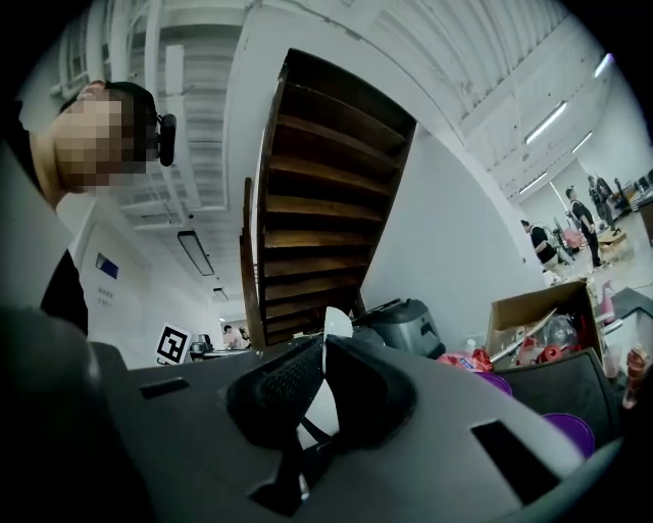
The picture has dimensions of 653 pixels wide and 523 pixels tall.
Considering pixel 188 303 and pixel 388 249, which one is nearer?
pixel 388 249

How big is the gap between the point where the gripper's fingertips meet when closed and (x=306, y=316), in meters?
1.91

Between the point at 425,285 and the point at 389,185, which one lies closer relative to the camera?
the point at 425,285

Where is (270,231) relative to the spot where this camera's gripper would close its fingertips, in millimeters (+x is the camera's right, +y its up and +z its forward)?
(-415, 281, 1060)

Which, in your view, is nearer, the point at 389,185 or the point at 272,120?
the point at 272,120

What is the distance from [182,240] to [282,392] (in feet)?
6.67

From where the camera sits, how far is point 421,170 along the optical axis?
3.796ft

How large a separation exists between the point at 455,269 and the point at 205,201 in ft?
8.25

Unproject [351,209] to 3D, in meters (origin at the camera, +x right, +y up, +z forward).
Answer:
(0.248, 0.460, 1.357)

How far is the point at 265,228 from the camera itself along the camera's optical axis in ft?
3.62

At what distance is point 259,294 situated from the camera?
133.7 cm

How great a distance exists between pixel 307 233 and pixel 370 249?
2.649ft

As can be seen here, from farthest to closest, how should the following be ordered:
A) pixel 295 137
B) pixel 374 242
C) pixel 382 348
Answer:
pixel 374 242 → pixel 295 137 → pixel 382 348

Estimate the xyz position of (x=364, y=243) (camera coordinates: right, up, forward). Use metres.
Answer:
(0.435, 0.179, 1.619)

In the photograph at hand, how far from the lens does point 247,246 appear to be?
1.67 m

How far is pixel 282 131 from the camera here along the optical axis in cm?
76.8

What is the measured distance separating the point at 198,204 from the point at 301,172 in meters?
1.05

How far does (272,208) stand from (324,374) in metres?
1.06

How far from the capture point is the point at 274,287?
57.02 inches

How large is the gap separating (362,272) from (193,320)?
3348mm

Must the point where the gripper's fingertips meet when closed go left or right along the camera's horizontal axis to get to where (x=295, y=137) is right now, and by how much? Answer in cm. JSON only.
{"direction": "left", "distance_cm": 18.0}

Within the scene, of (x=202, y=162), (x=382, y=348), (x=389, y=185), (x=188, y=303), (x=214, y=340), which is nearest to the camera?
(x=382, y=348)

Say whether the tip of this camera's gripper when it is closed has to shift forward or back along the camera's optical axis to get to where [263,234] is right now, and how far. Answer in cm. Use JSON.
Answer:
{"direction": "forward", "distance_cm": 95.0}

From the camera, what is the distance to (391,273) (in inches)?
61.48

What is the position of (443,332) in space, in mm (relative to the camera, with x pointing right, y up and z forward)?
(1064, -647, 1097)

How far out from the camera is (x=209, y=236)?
1.90 meters

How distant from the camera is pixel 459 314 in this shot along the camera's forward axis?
3.250 ft
